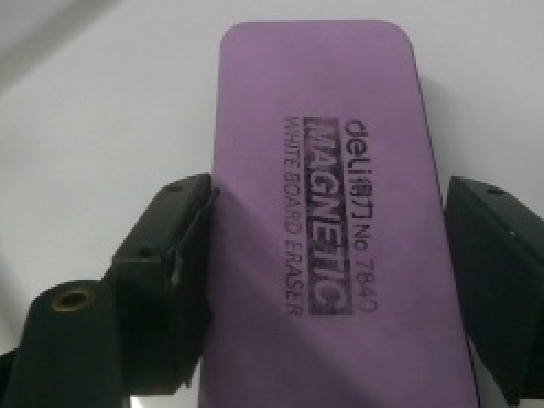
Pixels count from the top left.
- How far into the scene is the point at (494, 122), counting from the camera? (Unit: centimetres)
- 13.7 centimeters.
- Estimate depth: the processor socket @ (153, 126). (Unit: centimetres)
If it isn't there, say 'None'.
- None
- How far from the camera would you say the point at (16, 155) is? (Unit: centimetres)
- 17.4 centimeters.
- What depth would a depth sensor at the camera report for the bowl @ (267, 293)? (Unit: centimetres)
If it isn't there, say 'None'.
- None
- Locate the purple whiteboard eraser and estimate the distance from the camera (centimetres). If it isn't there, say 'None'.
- (316, 146), 9.4 centimeters
